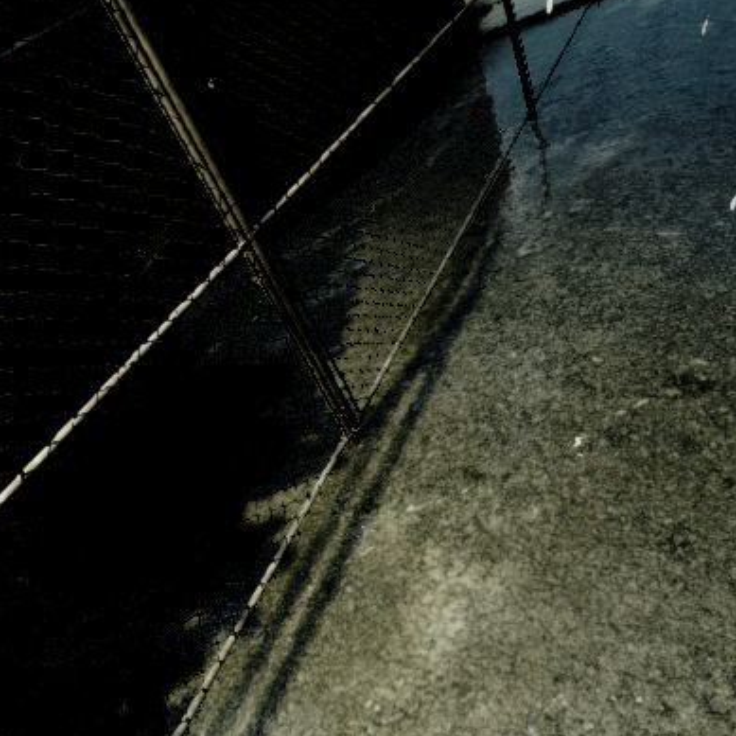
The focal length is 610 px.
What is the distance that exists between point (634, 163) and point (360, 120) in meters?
2.65

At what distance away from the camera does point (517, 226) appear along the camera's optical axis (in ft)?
17.8

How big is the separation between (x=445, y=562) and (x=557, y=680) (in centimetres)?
73

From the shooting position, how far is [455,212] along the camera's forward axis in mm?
6141

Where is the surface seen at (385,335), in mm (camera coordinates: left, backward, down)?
(-114, -4833, -237)

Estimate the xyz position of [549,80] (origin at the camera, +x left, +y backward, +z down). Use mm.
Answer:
(-2242, -8161, -3589)

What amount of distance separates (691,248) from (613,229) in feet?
1.87

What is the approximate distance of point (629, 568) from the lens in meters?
2.68

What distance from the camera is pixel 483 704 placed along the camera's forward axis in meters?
2.36

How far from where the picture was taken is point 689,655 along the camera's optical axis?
2334 mm

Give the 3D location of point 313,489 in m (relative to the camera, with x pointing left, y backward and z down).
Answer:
(0.35, -3.72, 0.77)

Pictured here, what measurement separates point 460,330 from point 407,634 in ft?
7.77

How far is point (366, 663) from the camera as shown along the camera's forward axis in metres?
2.66

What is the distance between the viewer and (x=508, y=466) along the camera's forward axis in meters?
3.29

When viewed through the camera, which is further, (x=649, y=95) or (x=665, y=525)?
(x=649, y=95)

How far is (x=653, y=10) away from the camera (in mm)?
8659

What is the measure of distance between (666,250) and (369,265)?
256 cm

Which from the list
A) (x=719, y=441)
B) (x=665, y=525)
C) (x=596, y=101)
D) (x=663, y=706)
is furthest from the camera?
(x=596, y=101)

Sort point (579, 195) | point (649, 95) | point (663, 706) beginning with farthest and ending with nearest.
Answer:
point (649, 95), point (579, 195), point (663, 706)

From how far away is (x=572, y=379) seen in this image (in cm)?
364

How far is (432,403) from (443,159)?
14.6 ft

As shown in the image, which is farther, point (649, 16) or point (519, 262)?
point (649, 16)

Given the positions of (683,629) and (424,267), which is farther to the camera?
(424,267)
